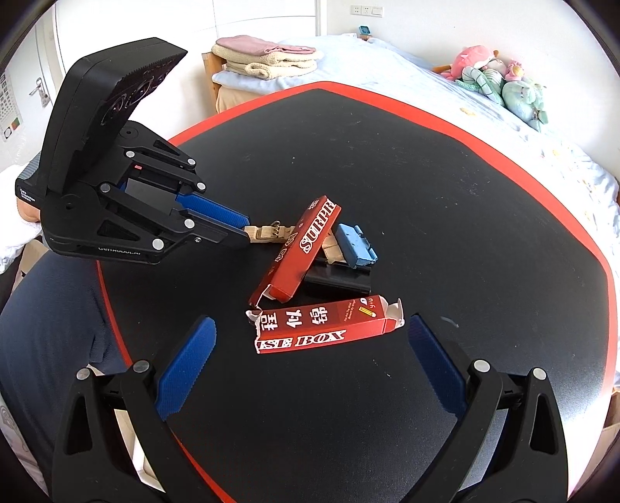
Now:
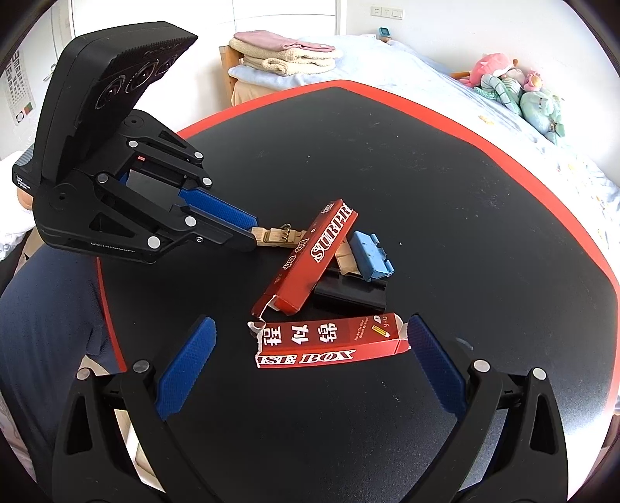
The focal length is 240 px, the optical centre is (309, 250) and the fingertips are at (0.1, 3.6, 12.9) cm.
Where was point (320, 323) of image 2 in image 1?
[312, 307]
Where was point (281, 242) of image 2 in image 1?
[272, 237]
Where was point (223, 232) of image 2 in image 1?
[218, 231]
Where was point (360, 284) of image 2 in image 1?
[346, 271]
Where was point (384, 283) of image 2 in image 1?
[369, 269]
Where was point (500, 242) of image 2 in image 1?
[480, 227]
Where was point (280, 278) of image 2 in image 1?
[273, 269]
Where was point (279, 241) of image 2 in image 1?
[270, 237]
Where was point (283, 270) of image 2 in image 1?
[276, 263]
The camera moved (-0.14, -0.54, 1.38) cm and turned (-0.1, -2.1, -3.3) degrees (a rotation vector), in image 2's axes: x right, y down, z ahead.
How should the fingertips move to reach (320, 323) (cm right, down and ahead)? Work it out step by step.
Match in image 1: (312, 307)
Lens distortion: too large to triangulate
Depth by eye ≈ 11.9 cm
Right of the camera = (x - centre x) * depth / focal length = (320 - 309) * 11.9 / 240 = 0.5 cm
Down from the camera = (y - centre y) * depth / focal length = (323 - 250) * 11.9 / 240 = 3.6 cm
Offset = (right, down, depth) - fingertips = (0.5, 3.6, 11.9) - (0.1, 3.6, 12.9) = (0.4, 0.0, -1.0) cm
If I closed now, would that point be between the fingertips? yes
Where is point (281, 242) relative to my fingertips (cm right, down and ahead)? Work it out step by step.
Match in image 1: (272, 237)
Lens distortion: small
With the camera's turn undone = (272, 237) rotated by (0.1, 2.1, 3.3) degrees = (282, 235)
Disparity in y = 235 - 242 = -7 px, too small to triangulate
Depth by eye ≈ 15.9 cm
Right of the camera = (x - centre x) * depth / focal length = (281 - 309) * 15.9 / 240 = -1.9 cm
Down from the camera = (y - centre y) * depth / focal length = (242 - 250) * 15.9 / 240 = -0.5 cm
Offset = (right, down, depth) - fingertips = (-1.9, -0.5, 15.9) - (0.1, 3.6, 12.9) = (-2.0, -4.1, 3.0) cm
If I closed now, would that point be between the fingertips? no
